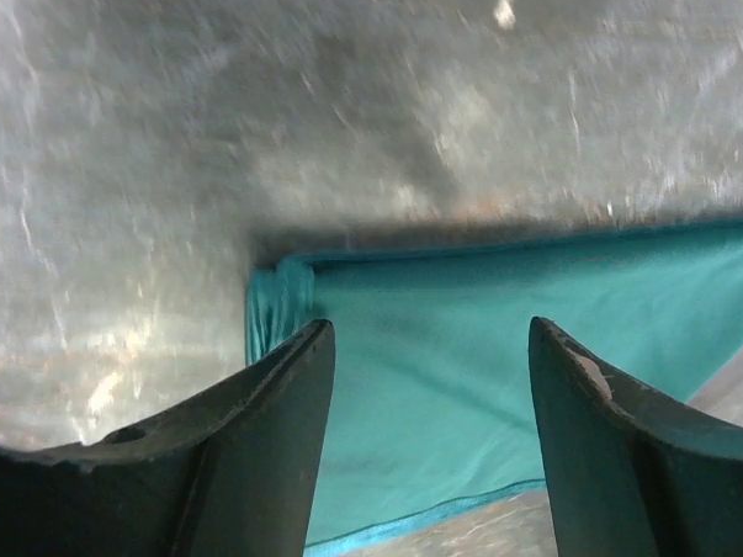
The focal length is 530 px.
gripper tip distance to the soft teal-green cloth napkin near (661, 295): 0.12 m
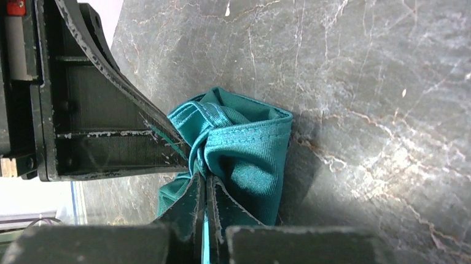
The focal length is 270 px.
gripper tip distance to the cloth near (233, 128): 0.05 m
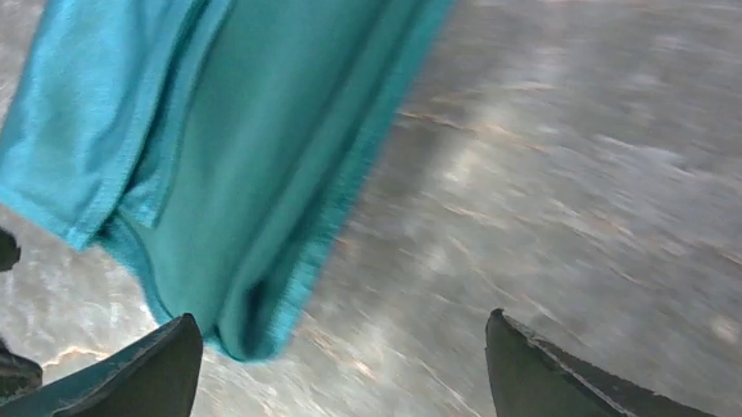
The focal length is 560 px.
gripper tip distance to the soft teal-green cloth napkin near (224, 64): 0.12 m
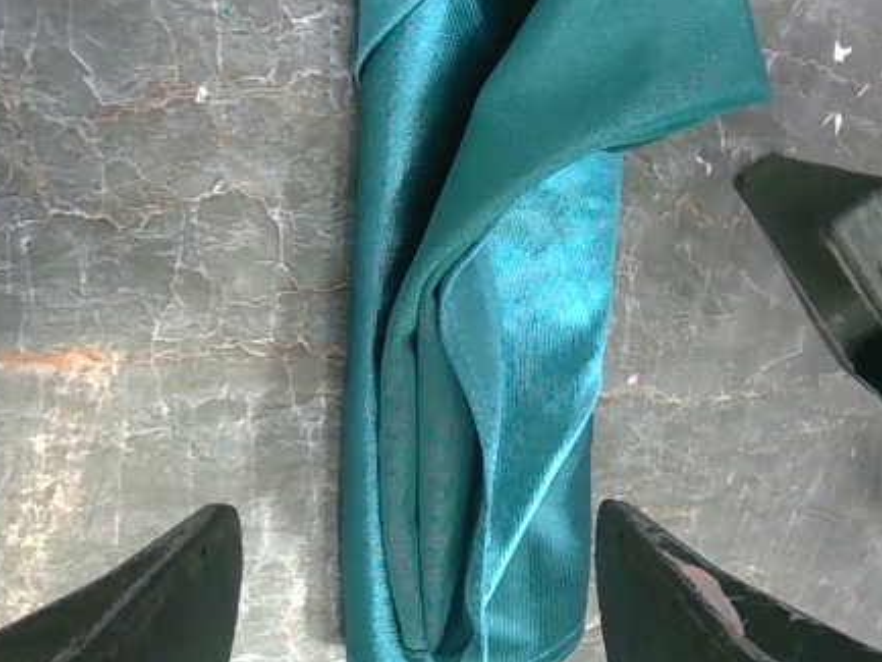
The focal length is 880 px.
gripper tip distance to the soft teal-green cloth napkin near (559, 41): 0.13 m
